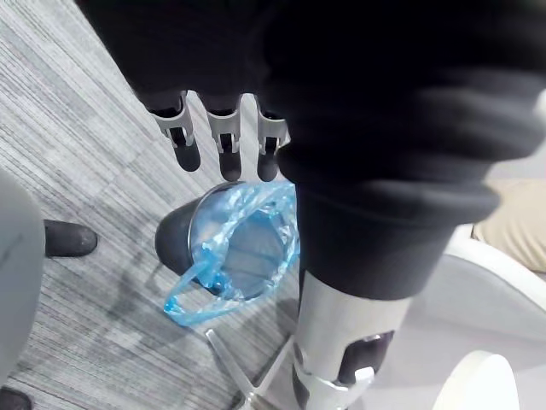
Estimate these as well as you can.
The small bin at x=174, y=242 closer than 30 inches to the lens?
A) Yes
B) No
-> A
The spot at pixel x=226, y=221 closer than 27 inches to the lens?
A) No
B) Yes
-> B
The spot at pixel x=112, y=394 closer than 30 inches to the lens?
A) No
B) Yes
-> B
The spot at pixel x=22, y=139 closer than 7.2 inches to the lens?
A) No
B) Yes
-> A
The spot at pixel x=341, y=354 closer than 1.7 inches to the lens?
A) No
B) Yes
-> A
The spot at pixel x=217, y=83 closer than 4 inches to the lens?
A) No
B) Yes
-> B
